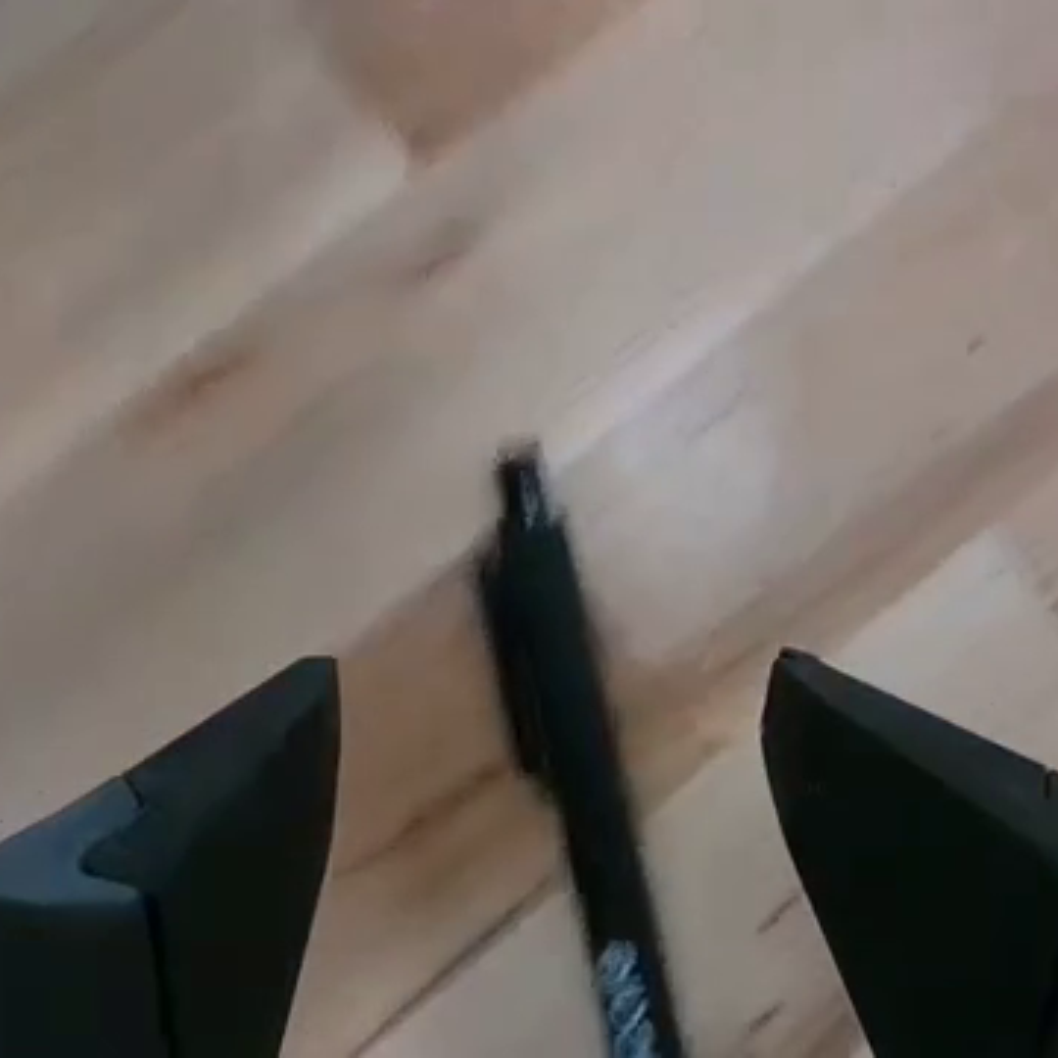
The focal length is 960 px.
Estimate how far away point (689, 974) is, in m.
0.127
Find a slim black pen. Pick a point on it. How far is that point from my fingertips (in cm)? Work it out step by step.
Where the fingertips would meet: at (568, 703), depth ≈ 11.0 cm
Slim black pen: at (533, 603), depth ≈ 12.4 cm
Forward = object depth - fingertip depth = 12.4 - 11.0 = 1.4 cm
Right of the fingertips ≈ -0.3 cm
Down from the fingertips ≈ -1.0 cm
Straight-line distance = sqrt(forward^2 + right^2 + down^2) = sqrt(1.4^2 + (-0.3)^2 + (-1.0)^2) = 1.7 cm
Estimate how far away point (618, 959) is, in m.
0.125
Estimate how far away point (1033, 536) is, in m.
0.131
